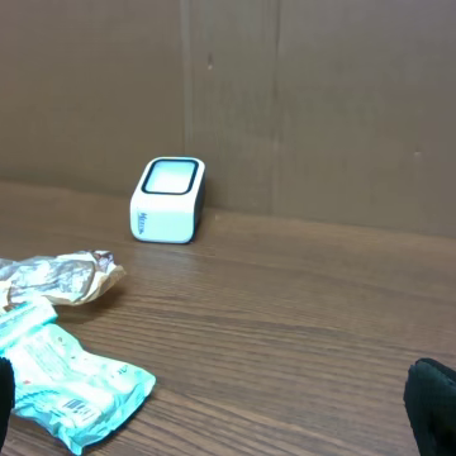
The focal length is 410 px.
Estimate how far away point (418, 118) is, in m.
0.520
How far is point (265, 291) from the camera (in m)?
0.457
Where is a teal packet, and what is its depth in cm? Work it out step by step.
Location: (81, 390)
Edges: (21, 416), (74, 338)
Size in pixels = √((74 − 21)² + (416 − 338)²) = 94 px
Real size ≈ 6.9 cm
Distance from the camera = focal length × real size / size in pixels = 410 × 6.9 / 94 = 30.1 cm
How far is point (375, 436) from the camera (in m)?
0.288
